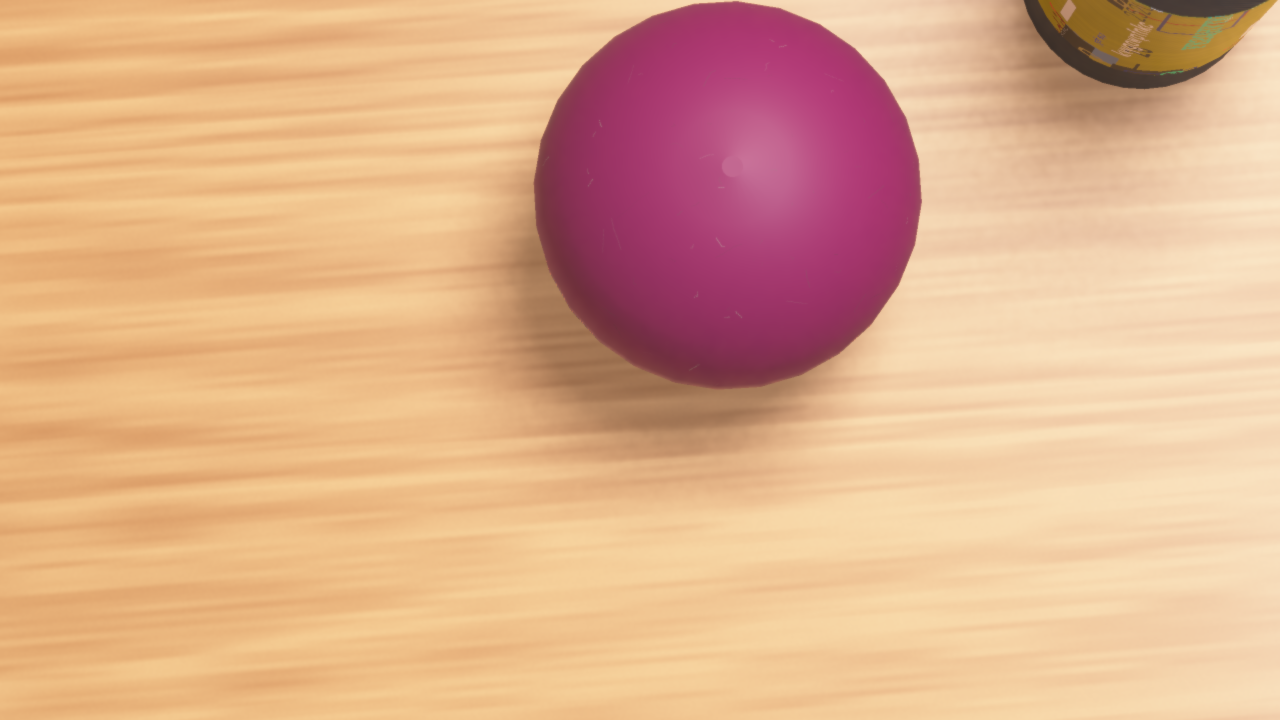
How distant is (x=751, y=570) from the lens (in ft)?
2.045

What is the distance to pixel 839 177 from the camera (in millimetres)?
568

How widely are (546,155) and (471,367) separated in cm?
5.7

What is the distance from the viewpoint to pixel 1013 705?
24.46 inches

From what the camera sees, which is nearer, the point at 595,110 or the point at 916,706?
the point at 595,110

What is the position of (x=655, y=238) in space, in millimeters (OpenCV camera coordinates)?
(3, -20, 566)

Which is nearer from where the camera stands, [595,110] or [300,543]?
[595,110]

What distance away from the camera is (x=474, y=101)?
2.072ft

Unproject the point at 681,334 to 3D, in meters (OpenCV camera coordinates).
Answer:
(0.007, -0.004, 0.574)

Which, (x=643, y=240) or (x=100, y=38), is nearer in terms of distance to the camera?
(x=643, y=240)

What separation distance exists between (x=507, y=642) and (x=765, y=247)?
100mm

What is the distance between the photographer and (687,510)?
624mm

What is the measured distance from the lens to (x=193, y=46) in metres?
0.632

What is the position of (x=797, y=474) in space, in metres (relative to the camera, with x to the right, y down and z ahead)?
(0.028, 0.021, 0.625)

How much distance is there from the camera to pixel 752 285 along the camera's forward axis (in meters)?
0.567

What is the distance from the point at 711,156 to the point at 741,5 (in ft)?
0.117

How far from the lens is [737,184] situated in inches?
22.15

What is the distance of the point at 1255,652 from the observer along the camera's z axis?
62.2 centimetres

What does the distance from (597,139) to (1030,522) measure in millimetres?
114

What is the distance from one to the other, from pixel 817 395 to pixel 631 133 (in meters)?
0.080
